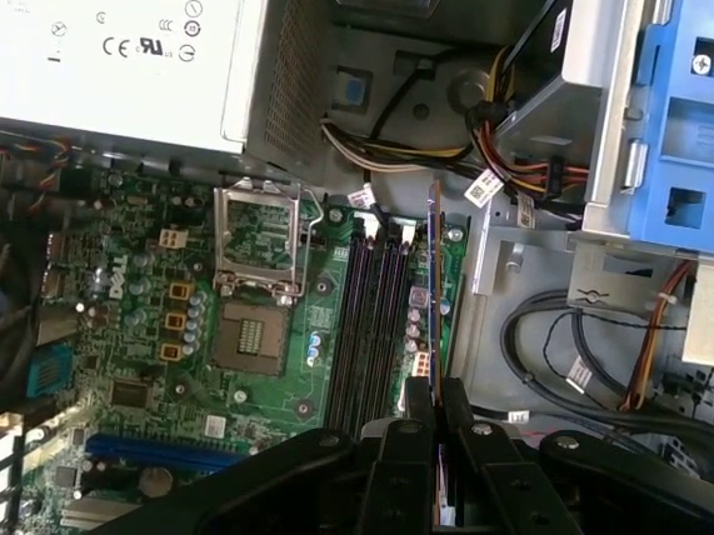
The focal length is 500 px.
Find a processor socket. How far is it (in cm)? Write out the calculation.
Position in the image: (256, 334)
Edge pixels: (218, 333), (285, 343)
Span in pixels = √((285 - 218)² + (343 - 333)²) = 68 px
Actual span ≈ 4.0 cm
Depth = focal length · actual span / span in pixels = 500 · 4.0 / 68 = 29.4 cm
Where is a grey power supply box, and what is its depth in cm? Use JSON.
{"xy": [125, 35], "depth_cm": 14.8}
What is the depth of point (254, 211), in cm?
29.2
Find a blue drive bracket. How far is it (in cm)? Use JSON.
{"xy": [713, 121], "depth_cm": 14.6}
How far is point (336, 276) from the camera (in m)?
0.295
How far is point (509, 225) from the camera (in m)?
0.296
